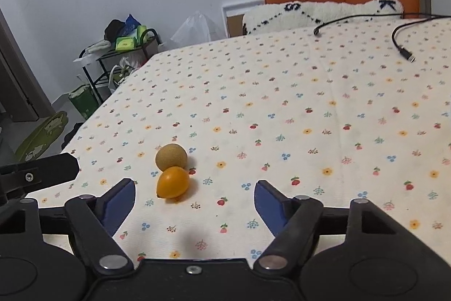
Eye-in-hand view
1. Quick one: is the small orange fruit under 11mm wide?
no
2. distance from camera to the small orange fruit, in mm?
around 208mm
